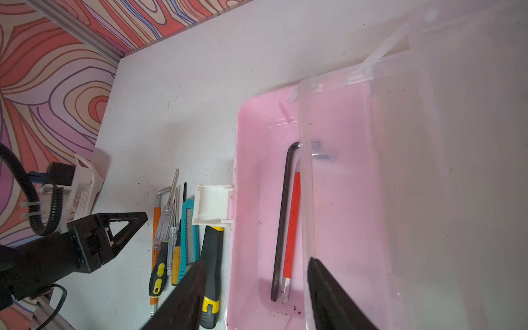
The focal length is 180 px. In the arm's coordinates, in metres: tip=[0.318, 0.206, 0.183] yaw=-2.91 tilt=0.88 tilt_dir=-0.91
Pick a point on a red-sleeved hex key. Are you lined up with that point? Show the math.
Red-sleeved hex key: pixel (293, 228)
Going straight down, the gripper lands at: (311, 243)
Gap right in the image ≈ -0.021 m
Gap up in the image ≈ 0.018 m
Image right, in the arm's axes = (cos(yaw), sin(yaw)) = (cos(-2.91), sin(-2.91)) = (-0.973, -0.230)
Image up, in the arm's axes = (-sin(yaw), cos(yaw)) = (0.230, -0.973)
Move = gap right · image right + gap up · image up = -0.021 · (-0.973, -0.230) + 0.018 · (0.230, -0.973) = (0.025, -0.013) m
Target = tip + move = (0.318, 0.206) + (0.025, -0.013) = (0.343, 0.193) m
Length of the move = √(0.025² + (-0.013)²) = 0.028 m
Lined up (within 0.02 m)? 0.028 ≥ 0.02, so no
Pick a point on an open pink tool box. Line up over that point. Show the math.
Open pink tool box: pixel (245, 183)
Going straight down, the gripper lands at: (311, 243)
Gap right in the image ≈ -0.070 m
Gap up in the image ≈ 0.073 m
Image right, in the arm's axes = (cos(yaw), sin(yaw)) = (cos(-2.91), sin(-2.91)) = (-0.973, -0.230)
Image up, in the arm's axes = (-sin(yaw), cos(yaw)) = (0.230, -0.973)
Move = gap right · image right + gap up · image up = -0.070 · (-0.973, -0.230) + 0.073 · (0.230, -0.973) = (0.085, -0.055) m
Target = tip + move = (0.318, 0.206) + (0.085, -0.055) = (0.403, 0.151) m
Length of the move = √(0.085² + (-0.055)²) = 0.101 m
Lined up to begin with (within 0.02 m)? 0.101 ≥ 0.02, so no
